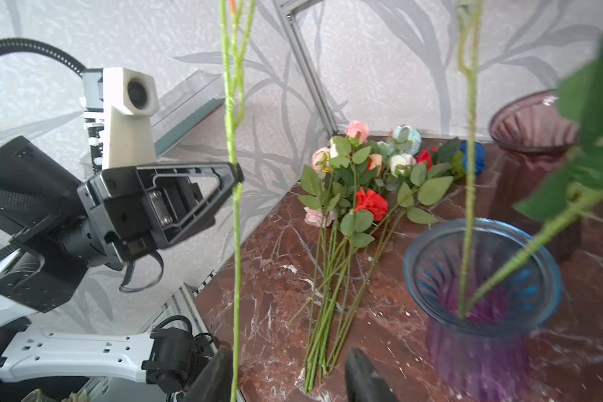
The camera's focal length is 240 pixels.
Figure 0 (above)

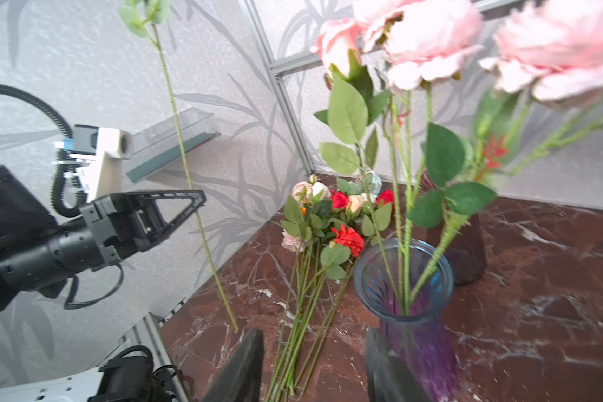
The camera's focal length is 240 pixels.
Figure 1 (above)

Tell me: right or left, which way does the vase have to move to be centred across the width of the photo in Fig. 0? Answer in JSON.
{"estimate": "left"}
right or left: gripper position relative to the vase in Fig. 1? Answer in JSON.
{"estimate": "left"}
